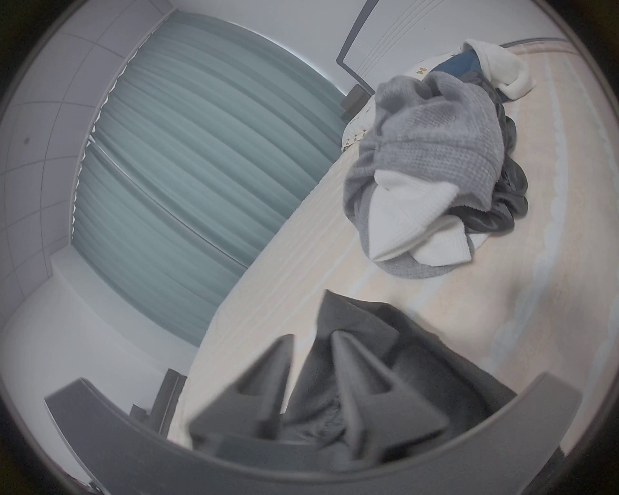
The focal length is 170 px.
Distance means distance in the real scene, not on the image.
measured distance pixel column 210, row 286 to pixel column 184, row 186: 39.1 in
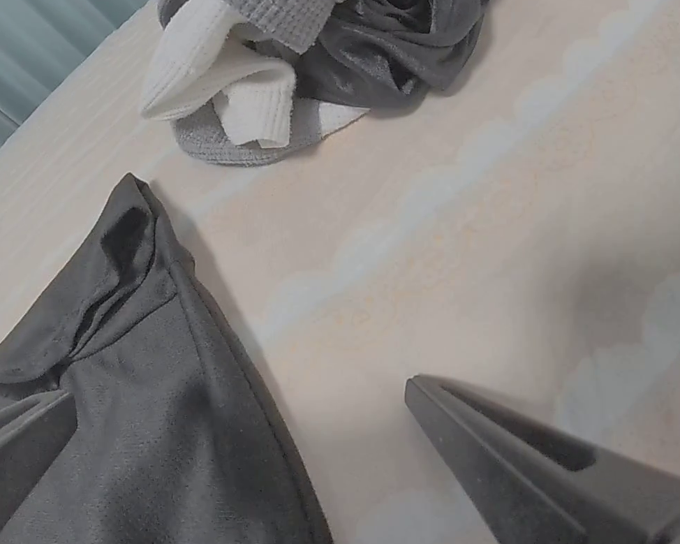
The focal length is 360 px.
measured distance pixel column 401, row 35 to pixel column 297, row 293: 3.9 in
